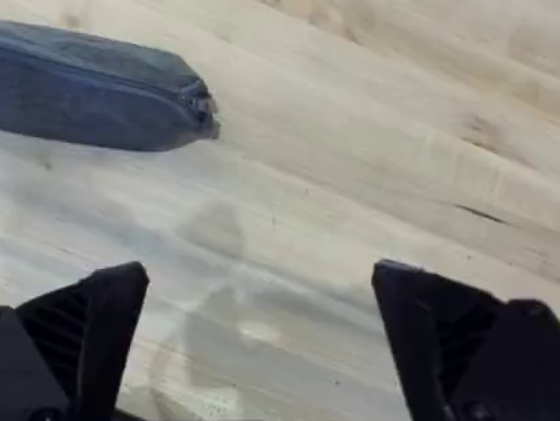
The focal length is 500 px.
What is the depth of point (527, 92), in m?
0.465
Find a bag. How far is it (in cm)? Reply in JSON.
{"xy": [39, 81], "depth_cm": 36.1}
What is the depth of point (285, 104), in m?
0.451
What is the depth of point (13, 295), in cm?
42.5
